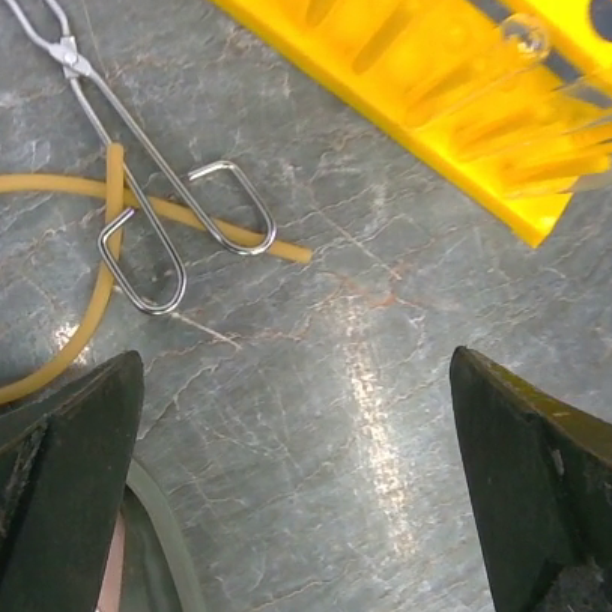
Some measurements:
The off-center distance of the yellow holed rack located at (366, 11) from the gripper centerline is 1.2 in right.
The forward distance from the fingertips along the gripper's axis to the yellow holed rack is 7.6 in.
